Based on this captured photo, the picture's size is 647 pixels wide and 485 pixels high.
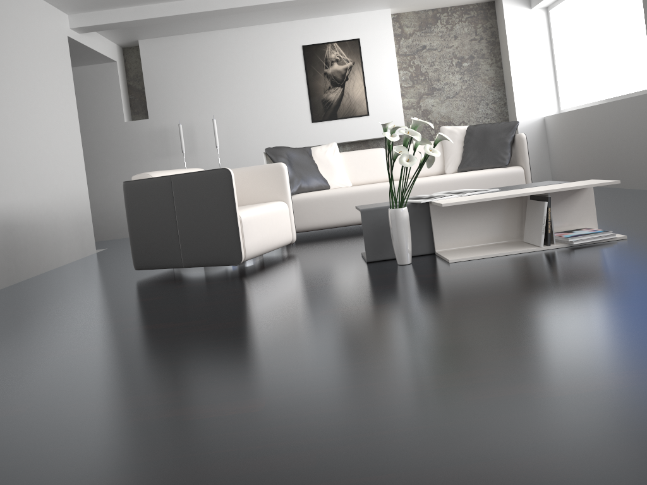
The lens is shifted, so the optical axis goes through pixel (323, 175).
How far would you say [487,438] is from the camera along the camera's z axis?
1.12m

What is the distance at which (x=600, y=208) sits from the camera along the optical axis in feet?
14.1

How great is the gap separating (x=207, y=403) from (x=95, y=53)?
603 centimetres

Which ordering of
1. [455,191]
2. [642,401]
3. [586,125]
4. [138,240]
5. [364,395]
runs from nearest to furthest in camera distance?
[642,401], [364,395], [455,191], [138,240], [586,125]

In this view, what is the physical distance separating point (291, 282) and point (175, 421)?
1566mm

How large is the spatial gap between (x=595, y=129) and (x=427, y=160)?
12.1 ft

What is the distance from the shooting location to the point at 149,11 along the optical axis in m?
5.82

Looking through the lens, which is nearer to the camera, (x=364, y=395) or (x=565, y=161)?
(x=364, y=395)

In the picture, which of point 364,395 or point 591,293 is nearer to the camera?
point 364,395

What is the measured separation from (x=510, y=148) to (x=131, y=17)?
403 cm

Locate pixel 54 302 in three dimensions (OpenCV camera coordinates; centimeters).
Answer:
(-156, 74, 323)

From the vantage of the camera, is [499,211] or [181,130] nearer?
[499,211]

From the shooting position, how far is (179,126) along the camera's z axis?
694 cm

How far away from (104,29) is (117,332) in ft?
14.9

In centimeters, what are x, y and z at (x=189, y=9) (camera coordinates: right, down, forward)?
(-140, -174, 582)

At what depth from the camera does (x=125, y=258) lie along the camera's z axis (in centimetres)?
495

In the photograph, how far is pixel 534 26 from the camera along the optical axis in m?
7.17

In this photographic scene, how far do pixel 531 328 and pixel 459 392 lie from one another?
20.1 inches

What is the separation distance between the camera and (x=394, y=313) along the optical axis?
211 centimetres

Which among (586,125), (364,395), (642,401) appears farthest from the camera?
(586,125)

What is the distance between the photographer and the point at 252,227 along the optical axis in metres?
3.57

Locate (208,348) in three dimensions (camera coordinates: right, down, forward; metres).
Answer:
(-0.41, 0.61, 1.97)

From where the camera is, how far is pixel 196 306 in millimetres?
2662
